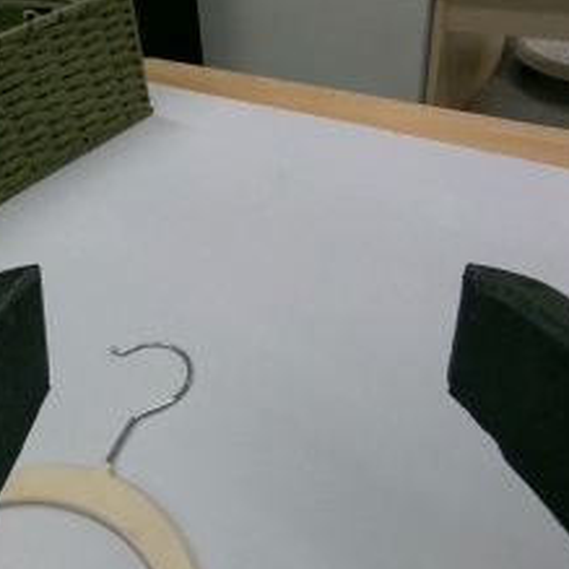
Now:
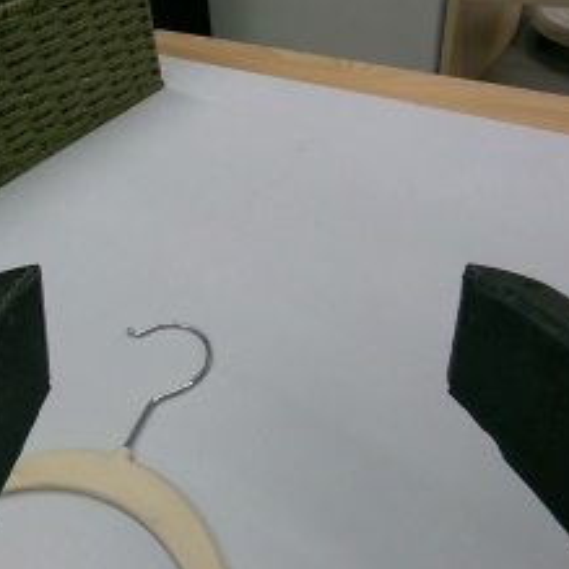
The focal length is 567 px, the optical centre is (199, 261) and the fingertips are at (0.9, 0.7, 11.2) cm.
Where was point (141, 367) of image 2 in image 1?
[124, 385]
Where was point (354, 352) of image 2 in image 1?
[335, 367]
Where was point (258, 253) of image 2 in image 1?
[241, 274]
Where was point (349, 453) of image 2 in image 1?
[329, 464]
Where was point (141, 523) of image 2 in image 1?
[120, 536]
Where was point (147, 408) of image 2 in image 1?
[128, 424]
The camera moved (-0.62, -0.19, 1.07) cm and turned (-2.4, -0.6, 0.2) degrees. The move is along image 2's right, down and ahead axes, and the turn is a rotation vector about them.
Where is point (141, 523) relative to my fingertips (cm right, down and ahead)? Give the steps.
Same point in image 1: (120, 536)
Lens distortion: small
With the camera's turn undone = (120, 536) rotated by (2.4, 0.6, -0.2) degrees = (128, 507)
Shift in y = 507 − 523 = -16 px
Pixels from centre = 507 − 261 = 246 px
Depth = (focal length × move down − pixels from centre × move ahead) ÷ shift = (567 × (-0.19) − 246 × 1.07) ÷ (-16) = (-107.73 − 263.22) ÷ (-16) = -370.95 ÷ (-16) = 23.2 cm
Right of the camera = (x − centre x) × depth ÷ focal length = (141 − 199) × 23.2 ÷ 567 = -2.4 cm
Down from the camera = (y − centre y) × depth ÷ focal length = (523 − 261) × 23.2 ÷ 567 = 10.7 cm
From the fingertips = (right, down, depth) − fingertips = (-2.4, 10.7, 23.2) − (0.9, 0.7, 11.2) = (-3.3, 10.0, 12.0) cm
Between the fingers? no
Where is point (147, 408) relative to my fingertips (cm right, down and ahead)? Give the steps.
Same point in image 1: (128, 424)
Lens distortion: small, but the parallax is too slight for a reliable depth
Depth ≈ 26.8 cm
Right of the camera = (x − centre x) × depth ÷ focal length = (147 − 199) × 26.8 ÷ 567 = -2.5 cm
Down from the camera = (y − centre y) × depth ÷ focal length = (408 − 261) × 26.8 ÷ 567 = 6.9 cm
From the fingertips = (right, down, depth) − fingertips = (-2.5, 6.9, 26.8) − (0.9, 0.7, 11.2) = (-3.4, 6.2, 15.6) cm
Between the fingers? no
